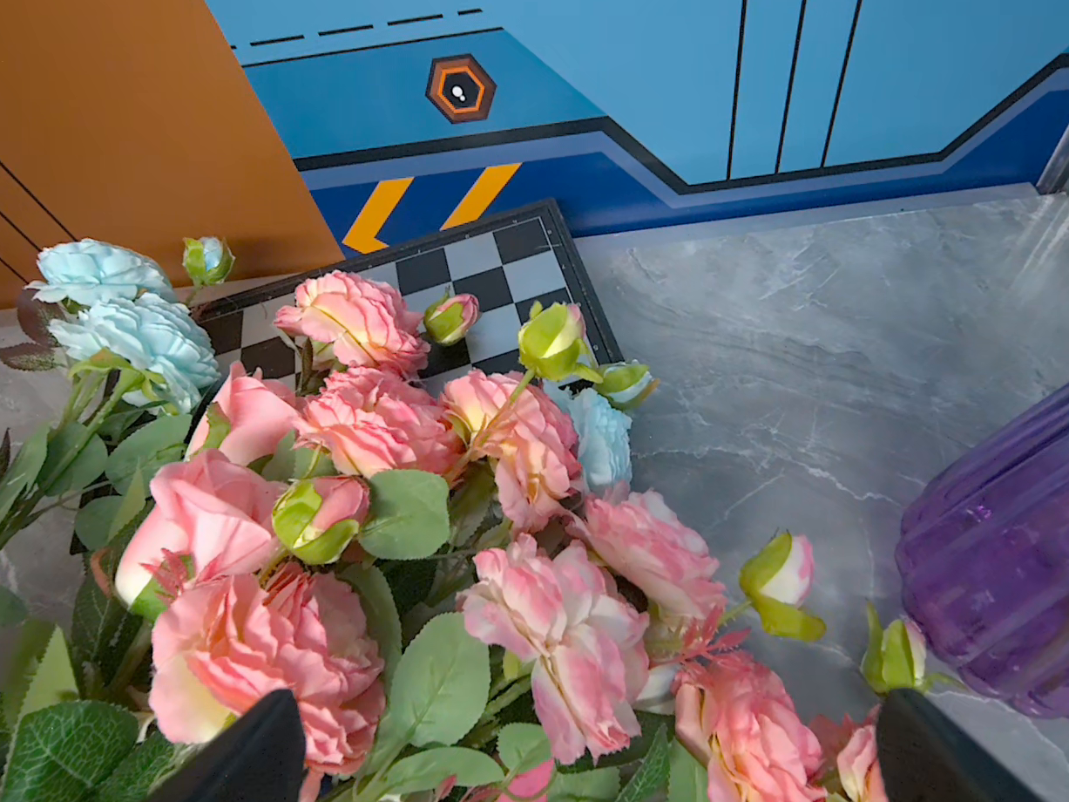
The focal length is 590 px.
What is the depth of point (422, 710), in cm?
20.5
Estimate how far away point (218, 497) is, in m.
0.209
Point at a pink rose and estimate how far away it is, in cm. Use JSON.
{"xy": [244, 641], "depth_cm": 17.6}
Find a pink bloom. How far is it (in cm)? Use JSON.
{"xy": [540, 608], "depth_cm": 18.9}
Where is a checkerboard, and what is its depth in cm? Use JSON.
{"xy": [505, 259], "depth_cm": 40.5}
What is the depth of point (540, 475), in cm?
23.3
